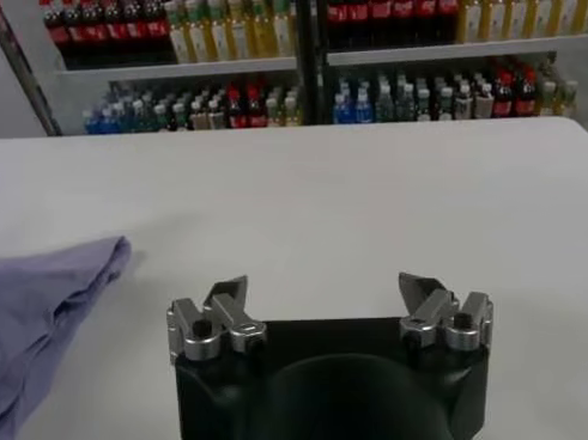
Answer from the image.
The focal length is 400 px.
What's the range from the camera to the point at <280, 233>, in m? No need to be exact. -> roughly 0.43 m
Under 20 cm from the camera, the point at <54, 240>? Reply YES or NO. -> NO
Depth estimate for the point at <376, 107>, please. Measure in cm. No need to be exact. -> roughly 143 cm
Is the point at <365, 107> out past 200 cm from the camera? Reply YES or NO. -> NO
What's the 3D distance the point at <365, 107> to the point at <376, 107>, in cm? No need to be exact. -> roughly 4 cm
